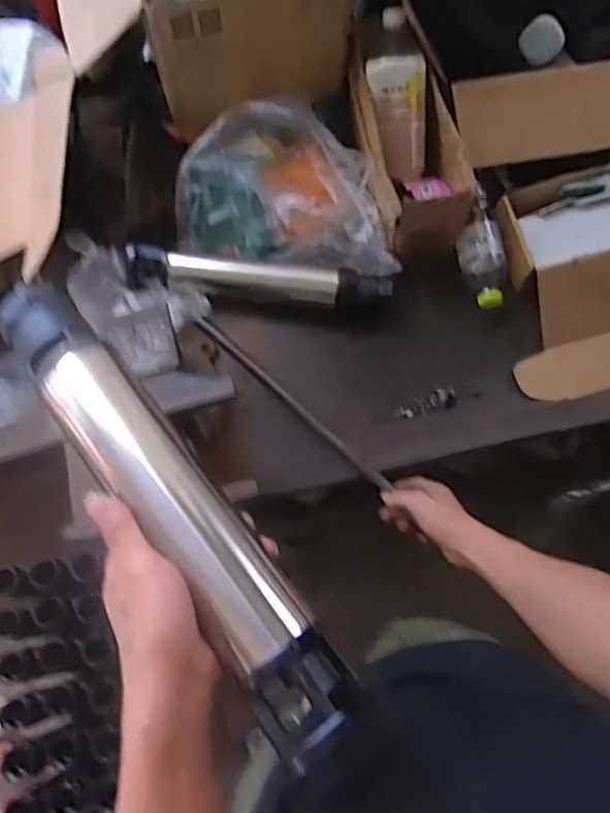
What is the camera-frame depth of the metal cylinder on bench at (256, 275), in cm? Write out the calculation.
Opposite edges: (122, 265), (392, 292)
True size parallel to the image plane ~ 37.3 cm
Size in the image = sqrt((392 - 122)**2 + (292 - 265)**2) = 271 px
Focal length ~ 620 px
Depth = focal length * true size / size in the image = 620 * 37.3 / 271 = 85.3 cm
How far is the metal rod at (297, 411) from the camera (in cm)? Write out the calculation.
Opposite edges: (198, 319), (389, 490)
True size parallel to the image plane ~ 35.1 cm
Size in the image = sqrt((389 - 198)**2 + (490 - 319)**2) = 256 px
Depth = focal length * true size / size in the image = 620 * 35.1 / 256 = 85.0 cm
